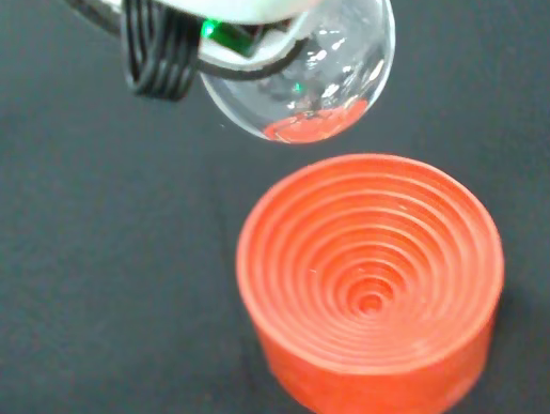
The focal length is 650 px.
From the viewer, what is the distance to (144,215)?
33.4 cm

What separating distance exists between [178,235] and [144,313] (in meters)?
0.044

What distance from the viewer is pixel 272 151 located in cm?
35.2

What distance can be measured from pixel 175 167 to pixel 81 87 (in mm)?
98

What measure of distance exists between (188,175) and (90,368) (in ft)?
0.369

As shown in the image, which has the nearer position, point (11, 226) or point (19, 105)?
point (11, 226)

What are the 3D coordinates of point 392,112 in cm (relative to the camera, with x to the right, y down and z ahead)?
(6.4, -5.1, 35.5)

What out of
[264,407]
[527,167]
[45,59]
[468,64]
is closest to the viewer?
[264,407]

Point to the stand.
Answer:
(370, 304)

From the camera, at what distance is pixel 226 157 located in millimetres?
352

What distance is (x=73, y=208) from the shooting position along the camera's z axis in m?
0.343

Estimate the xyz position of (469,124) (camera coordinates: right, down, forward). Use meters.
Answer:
(0.102, -0.043, 0.344)

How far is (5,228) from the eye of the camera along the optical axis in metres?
0.338

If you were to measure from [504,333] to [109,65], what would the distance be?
28.1 cm

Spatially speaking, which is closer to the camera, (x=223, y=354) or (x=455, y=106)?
(x=223, y=354)

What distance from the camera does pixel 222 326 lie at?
290 mm

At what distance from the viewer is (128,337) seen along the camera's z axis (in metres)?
0.292

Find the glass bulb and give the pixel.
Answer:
(311, 73)

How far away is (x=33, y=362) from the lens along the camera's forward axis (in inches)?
11.39
